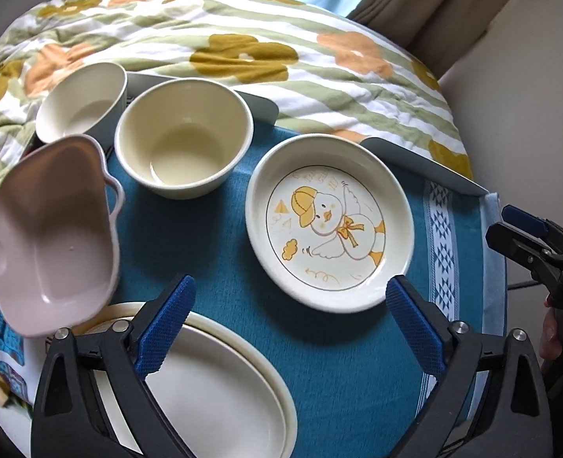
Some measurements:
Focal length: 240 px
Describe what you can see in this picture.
Bowls, plates and a pinkish container sit on a blue cloth in front of a gripper, with a flowery striped fabric behind them.

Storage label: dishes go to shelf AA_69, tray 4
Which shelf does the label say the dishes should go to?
Shelf AA_69

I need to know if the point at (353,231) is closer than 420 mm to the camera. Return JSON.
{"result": true}

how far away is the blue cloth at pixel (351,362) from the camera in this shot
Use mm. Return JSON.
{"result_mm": 215}

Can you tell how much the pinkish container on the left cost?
No, I can't tell its price from the photo.

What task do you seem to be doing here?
Picking up or arranging dishes

